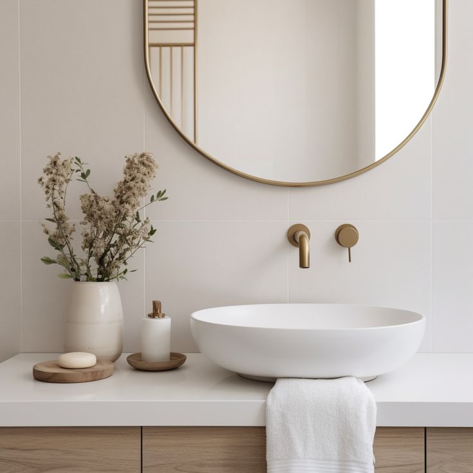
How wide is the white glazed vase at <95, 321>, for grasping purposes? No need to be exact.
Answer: 0.1 m
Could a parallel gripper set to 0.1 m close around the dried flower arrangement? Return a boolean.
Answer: false
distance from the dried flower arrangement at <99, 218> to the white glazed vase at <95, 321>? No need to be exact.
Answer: 0.2 m
